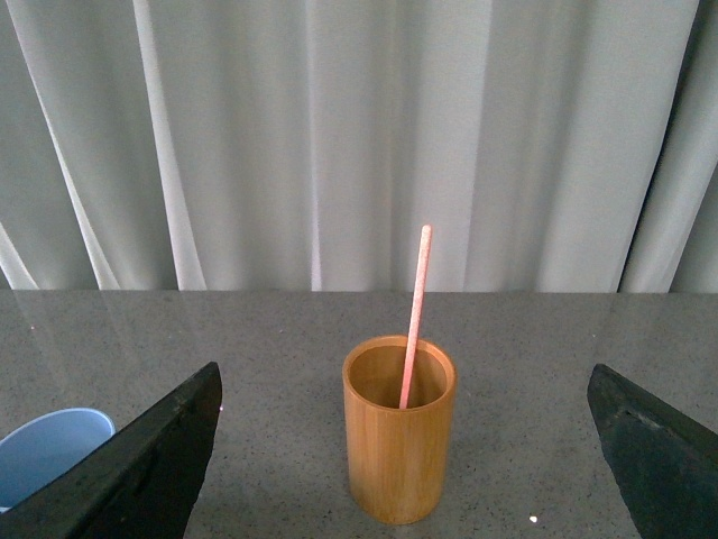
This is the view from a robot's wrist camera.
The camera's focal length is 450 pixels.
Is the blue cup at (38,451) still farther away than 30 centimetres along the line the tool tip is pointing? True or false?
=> false
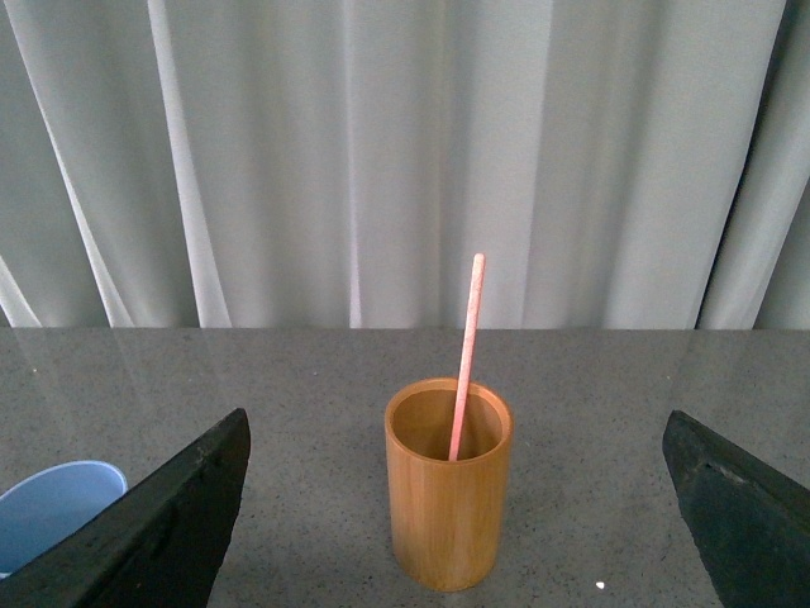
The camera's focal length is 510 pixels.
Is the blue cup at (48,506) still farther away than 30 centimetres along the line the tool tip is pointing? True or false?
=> false
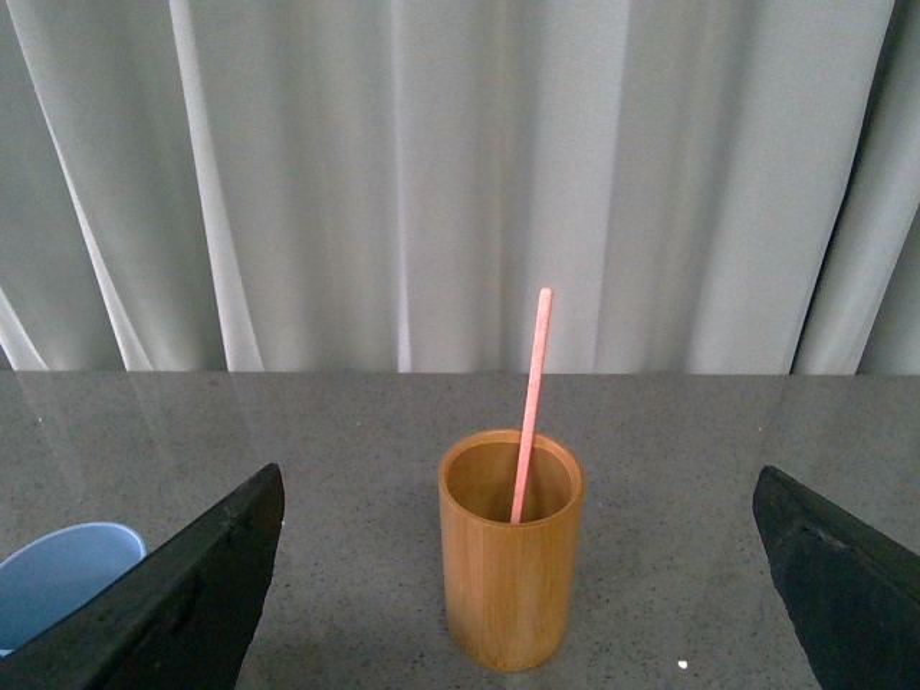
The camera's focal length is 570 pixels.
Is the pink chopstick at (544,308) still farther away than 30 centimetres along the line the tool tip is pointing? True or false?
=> false
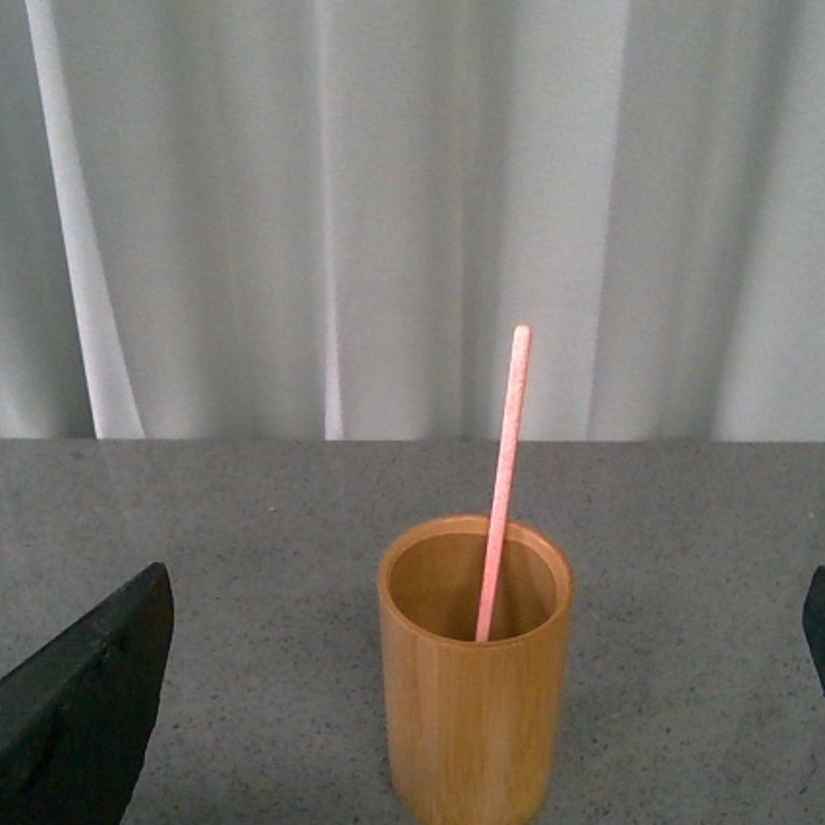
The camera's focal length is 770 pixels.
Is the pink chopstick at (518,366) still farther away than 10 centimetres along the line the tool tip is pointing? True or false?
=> true
